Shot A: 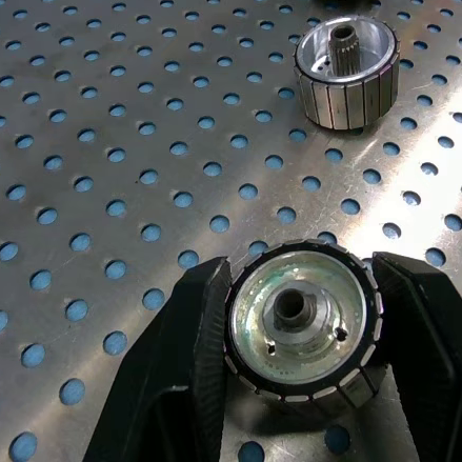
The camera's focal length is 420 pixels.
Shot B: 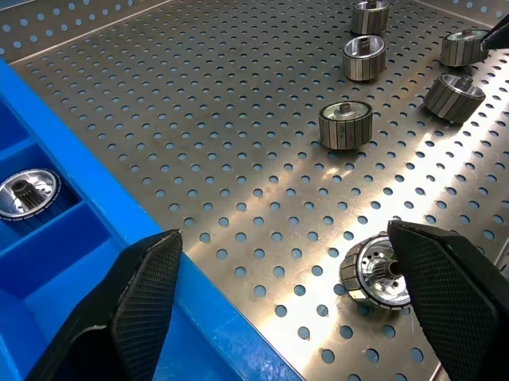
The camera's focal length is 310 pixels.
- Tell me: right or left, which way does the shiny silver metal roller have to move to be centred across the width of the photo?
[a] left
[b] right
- a
